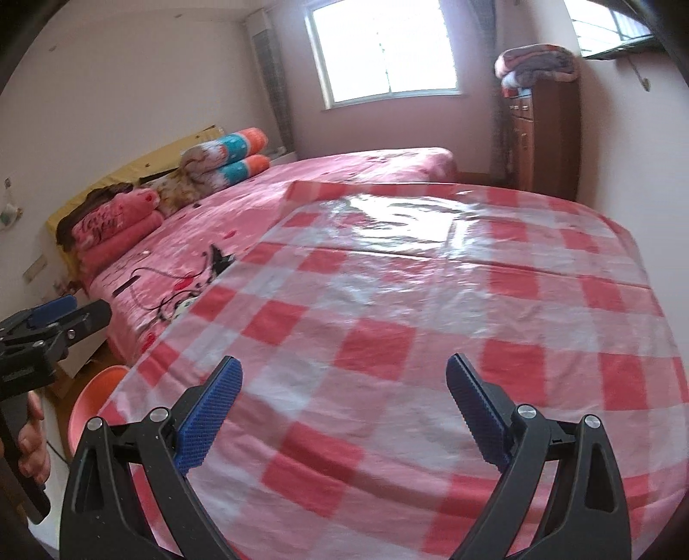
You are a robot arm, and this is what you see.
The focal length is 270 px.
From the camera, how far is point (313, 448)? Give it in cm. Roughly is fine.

15 cm or so.

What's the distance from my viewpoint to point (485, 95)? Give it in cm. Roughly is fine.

Estimated at 165 cm.

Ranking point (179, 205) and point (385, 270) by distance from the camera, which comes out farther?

The more distant is point (179, 205).

